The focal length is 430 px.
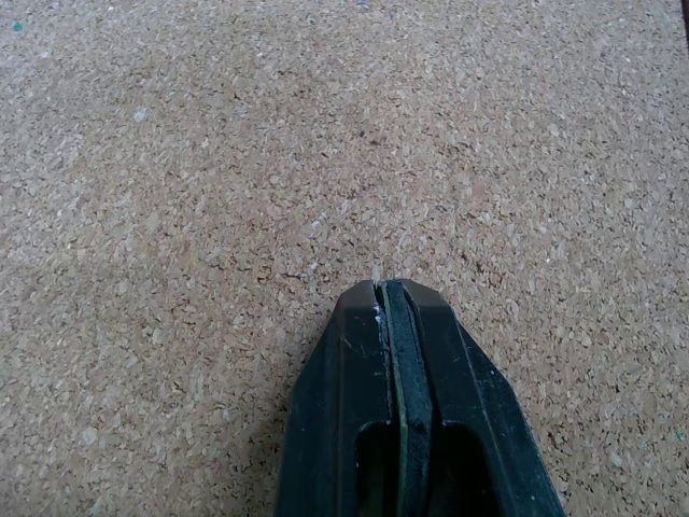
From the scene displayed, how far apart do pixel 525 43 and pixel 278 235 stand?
107 millimetres

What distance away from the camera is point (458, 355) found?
68mm

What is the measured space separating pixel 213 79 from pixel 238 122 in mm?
20

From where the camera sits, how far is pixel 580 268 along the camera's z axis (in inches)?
4.26

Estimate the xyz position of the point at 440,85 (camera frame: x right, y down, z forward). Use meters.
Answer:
(0.030, -0.055, 0.133)

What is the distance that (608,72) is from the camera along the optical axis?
0.447 feet

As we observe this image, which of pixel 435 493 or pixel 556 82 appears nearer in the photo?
pixel 435 493

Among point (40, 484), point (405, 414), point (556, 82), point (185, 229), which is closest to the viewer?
point (405, 414)

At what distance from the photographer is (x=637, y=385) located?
0.097 meters

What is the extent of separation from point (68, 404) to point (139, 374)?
17 mm

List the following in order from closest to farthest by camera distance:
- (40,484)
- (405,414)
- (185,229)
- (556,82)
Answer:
(405,414)
(40,484)
(185,229)
(556,82)

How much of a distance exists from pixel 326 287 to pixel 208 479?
0.050 meters

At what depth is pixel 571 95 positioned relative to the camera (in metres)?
0.132

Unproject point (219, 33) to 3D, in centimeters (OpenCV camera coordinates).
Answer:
(-4.2, -7.6, 14.2)

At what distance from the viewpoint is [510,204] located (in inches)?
4.57

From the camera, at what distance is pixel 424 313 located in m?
0.078

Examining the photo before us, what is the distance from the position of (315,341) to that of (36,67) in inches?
5.08

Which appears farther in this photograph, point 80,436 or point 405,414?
point 80,436

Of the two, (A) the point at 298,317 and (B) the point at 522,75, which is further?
(B) the point at 522,75

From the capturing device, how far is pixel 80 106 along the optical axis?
13.0 cm

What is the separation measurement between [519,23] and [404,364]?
13.5 centimetres

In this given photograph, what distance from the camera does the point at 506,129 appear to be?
0.126 meters

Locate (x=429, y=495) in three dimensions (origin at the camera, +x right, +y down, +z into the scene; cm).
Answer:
(1.2, 3.5, 6.2)
